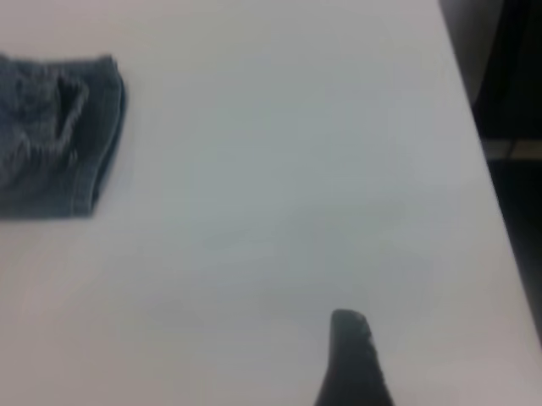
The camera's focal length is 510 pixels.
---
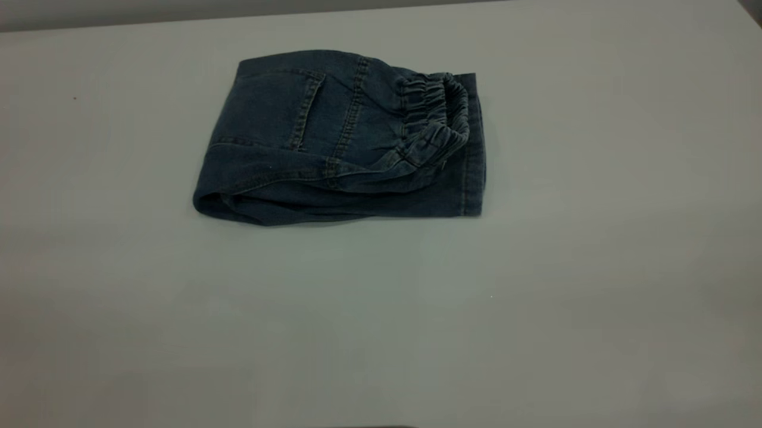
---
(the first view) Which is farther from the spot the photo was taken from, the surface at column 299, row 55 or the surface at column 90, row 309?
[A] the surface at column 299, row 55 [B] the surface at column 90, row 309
[A]
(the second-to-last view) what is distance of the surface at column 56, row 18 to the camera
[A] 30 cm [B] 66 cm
[B]
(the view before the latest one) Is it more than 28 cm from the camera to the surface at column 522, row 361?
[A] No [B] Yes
[B]
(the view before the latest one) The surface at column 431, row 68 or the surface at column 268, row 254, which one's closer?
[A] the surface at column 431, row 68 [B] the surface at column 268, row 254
[B]
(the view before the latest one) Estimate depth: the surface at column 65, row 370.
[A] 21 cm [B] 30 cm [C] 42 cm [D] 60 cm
[C]
